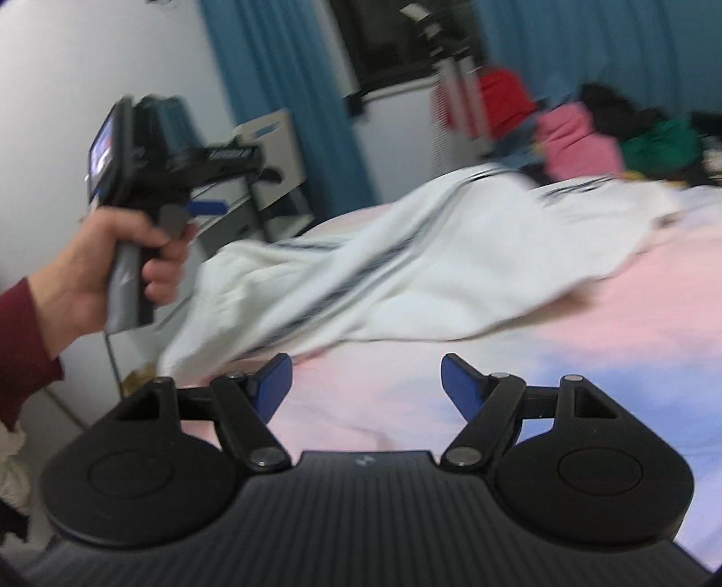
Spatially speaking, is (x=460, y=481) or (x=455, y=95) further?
(x=455, y=95)

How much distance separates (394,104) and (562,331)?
1.686 m

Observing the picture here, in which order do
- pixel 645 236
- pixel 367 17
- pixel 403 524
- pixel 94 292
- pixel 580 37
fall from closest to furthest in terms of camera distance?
pixel 403 524, pixel 94 292, pixel 645 236, pixel 580 37, pixel 367 17

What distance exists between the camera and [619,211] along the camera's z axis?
1.382 ft

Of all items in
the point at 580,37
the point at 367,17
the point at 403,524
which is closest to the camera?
the point at 403,524

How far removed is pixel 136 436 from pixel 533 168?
145.2 centimetres

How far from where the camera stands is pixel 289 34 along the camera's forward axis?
57.17 inches

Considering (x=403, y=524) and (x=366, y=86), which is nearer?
(x=403, y=524)

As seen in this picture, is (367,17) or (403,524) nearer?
(403,524)

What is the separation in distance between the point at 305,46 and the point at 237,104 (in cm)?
54.9

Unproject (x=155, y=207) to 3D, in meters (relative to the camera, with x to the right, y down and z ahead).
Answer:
(-0.165, -0.063, 0.216)

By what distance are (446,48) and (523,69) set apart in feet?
1.738

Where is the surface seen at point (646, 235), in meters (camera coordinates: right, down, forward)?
(0.410, -0.079, 0.368)

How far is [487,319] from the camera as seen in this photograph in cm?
35.4

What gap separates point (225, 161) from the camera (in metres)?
0.235

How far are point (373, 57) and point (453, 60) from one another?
0.728 meters

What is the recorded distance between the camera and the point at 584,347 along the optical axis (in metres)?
0.298

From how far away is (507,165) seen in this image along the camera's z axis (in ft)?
4.286

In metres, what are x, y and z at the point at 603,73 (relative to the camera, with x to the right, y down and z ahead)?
(1.133, -1.042, 1.075)

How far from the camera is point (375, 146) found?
1822 mm

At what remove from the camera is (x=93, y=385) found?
1139mm

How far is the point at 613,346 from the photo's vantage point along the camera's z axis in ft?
0.932

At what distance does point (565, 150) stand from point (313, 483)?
4.776 ft
